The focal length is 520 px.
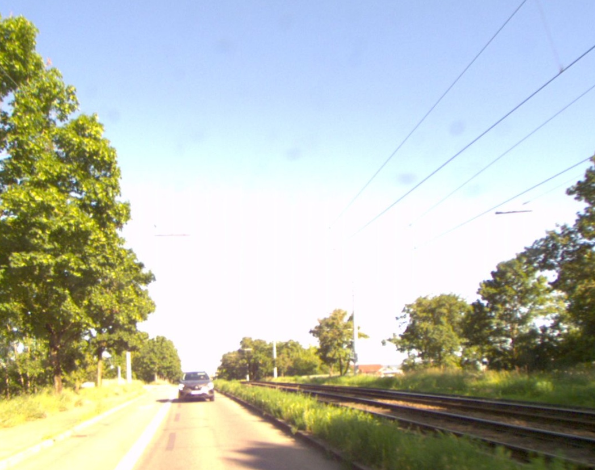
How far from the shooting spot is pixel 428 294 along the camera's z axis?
56306 millimetres

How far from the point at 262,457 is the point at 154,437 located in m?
4.07

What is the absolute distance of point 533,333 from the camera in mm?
40459

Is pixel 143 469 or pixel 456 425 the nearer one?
pixel 143 469

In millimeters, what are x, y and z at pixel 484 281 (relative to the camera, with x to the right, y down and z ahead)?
(13808, 3873, 43505)

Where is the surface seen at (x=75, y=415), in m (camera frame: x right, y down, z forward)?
(-8.07, 6.32, 16.95)

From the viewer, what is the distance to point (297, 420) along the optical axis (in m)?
12.2

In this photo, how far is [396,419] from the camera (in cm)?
1414

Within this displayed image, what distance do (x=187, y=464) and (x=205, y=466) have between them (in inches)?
21.3

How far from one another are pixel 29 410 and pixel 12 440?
17.2 ft

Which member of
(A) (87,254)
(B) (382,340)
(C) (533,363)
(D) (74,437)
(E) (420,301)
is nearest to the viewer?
(D) (74,437)

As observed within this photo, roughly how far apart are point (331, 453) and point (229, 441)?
3.29 meters

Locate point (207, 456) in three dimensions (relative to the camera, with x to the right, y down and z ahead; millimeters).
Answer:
(-1657, 4072, 9014)

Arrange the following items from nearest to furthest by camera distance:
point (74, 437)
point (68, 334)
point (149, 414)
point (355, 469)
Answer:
point (355, 469), point (74, 437), point (149, 414), point (68, 334)

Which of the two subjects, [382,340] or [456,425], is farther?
[382,340]

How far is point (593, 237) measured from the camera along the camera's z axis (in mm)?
29260

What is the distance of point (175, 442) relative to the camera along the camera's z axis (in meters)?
10.9

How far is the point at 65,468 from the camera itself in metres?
8.08

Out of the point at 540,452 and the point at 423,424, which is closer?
the point at 540,452

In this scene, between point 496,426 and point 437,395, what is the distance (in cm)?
1007

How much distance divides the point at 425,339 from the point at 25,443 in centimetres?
5139

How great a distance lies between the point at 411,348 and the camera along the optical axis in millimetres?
56817

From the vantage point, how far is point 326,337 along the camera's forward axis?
61917 millimetres
